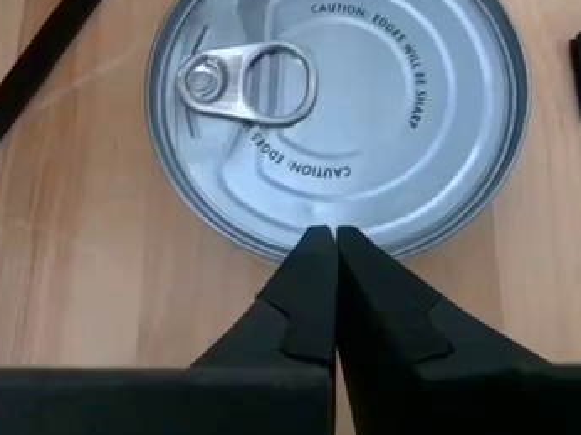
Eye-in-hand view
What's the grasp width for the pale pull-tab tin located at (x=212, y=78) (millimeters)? 21 millimeters
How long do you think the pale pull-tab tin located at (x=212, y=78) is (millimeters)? 36 millimeters
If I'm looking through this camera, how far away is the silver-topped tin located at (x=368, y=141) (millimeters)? 135 millimeters
